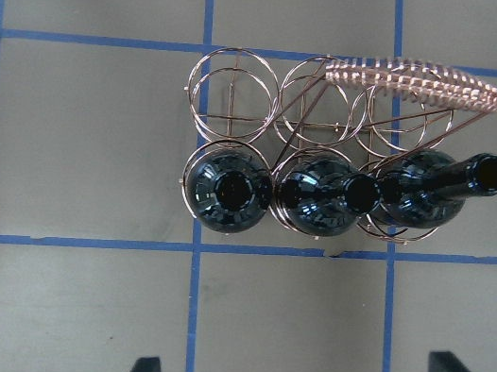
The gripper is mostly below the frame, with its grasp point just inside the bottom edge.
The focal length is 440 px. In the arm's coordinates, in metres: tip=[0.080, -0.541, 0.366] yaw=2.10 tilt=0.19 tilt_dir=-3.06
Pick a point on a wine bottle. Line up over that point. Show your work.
Wine bottle: pixel (425, 186)
Going straight down, the gripper lands at: (246, 274)
Gap right in the image ~ 0.122 m
Gap up in the image ~ 0.080 m
Image right, in the arm's axes = (cos(yaw), sin(yaw)) = (cos(2.10), sin(2.10)) = (-0.505, 0.863)
Image up, in the arm's axes = (-sin(yaw), cos(yaw)) = (-0.863, -0.505)
Move = gap right * image right + gap up * image up = 0.122 * (-0.505, 0.863) + 0.080 * (-0.863, -0.505) = (-0.131, 0.065) m
Target = tip + move = (0.080, -0.541) + (-0.131, 0.065) = (-0.051, -0.476) m
Distance to move = sqrt((-0.131)**2 + 0.065**2) = 0.146 m
Already lined up (within 0.02 m)? 0.146 >= 0.02, so no
